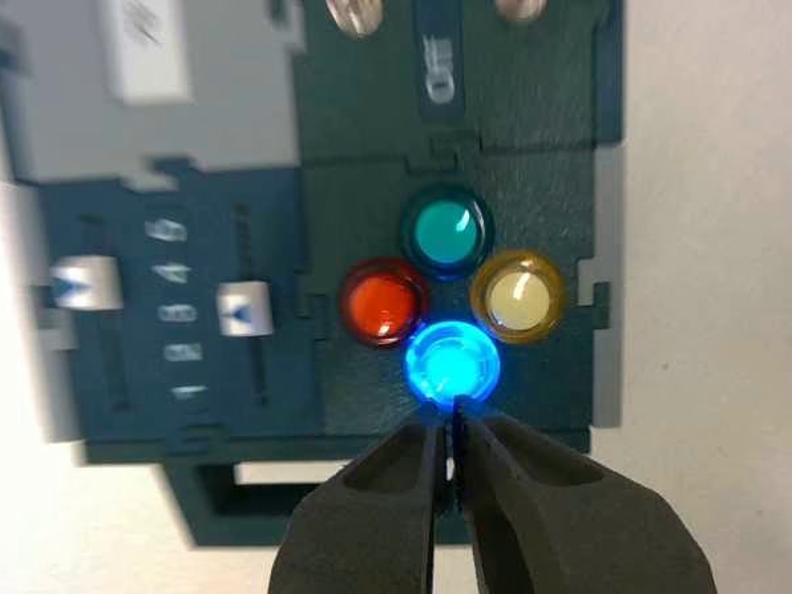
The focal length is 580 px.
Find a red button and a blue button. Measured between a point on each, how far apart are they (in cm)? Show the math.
Red button: pixel (384, 289), depth ≈ 19.3 cm
Blue button: pixel (451, 362), depth ≈ 19.7 cm
Offset across the image ≈ 3.3 cm
Depth offset = 19.7 - 19.3 = 0.4 cm
Total distance = √(offset across the image² + depth offset²) = √(3.3² + 0.4²) = 3.3 cm
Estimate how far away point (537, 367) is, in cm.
20.4
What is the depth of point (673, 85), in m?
0.261
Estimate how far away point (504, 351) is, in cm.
20.3
